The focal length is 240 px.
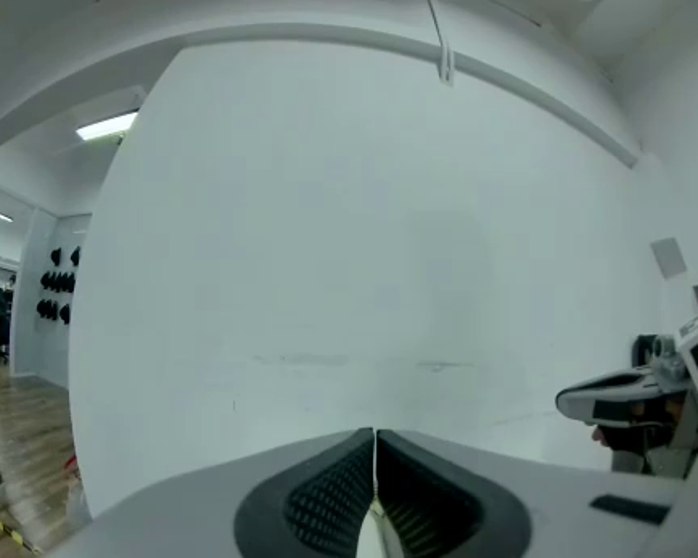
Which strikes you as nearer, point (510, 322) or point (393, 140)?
point (510, 322)

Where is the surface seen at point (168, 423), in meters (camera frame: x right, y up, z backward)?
(-0.438, -0.324, -0.448)

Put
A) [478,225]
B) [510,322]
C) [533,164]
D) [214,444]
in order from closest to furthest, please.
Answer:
1. [214,444]
2. [510,322]
3. [478,225]
4. [533,164]

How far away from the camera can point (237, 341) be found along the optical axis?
0.502m

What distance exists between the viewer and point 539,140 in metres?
0.715

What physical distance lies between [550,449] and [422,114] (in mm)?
1108

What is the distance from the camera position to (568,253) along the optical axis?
0.615 metres

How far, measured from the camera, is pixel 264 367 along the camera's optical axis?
494 mm

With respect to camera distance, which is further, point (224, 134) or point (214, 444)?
point (224, 134)

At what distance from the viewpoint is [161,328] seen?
1.628 feet

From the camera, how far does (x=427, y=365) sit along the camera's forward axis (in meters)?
0.514

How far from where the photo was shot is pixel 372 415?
48.3 centimetres

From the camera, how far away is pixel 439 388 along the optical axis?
504mm

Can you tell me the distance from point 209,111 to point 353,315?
2.433 ft

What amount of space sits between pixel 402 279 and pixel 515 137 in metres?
0.704

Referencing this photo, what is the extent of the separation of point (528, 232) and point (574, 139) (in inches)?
27.58

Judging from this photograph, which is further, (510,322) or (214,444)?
(510,322)

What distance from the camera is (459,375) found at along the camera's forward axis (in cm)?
51.2

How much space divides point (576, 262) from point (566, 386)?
40.9 centimetres

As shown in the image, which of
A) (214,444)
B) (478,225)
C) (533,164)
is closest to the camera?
(214,444)

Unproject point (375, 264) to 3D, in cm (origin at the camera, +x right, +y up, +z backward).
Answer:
(6.0, 3.4, -55.7)

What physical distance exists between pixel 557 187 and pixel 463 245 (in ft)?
1.672

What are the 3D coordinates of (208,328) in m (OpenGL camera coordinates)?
(-0.317, -0.104, -0.504)
